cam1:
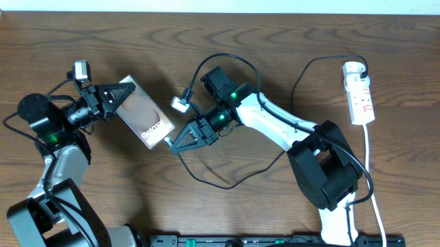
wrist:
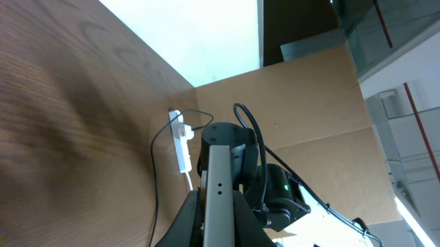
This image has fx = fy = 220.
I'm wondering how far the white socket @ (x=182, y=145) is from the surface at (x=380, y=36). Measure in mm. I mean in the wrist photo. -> That's roughly 2959 millimetres.
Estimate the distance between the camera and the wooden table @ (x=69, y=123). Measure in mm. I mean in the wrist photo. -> Its depth is about 336 millimetres.
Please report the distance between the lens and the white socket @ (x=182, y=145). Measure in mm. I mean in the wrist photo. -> 733 millimetres, roughly.
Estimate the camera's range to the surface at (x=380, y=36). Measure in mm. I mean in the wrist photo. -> About 2608 millimetres from the camera.
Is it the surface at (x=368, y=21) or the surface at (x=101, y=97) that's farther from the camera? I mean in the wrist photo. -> Farther: the surface at (x=368, y=21)
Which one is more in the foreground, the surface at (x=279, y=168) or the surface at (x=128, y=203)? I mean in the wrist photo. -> That would be the surface at (x=279, y=168).
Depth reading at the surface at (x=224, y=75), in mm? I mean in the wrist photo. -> It's about 1123 millimetres away.
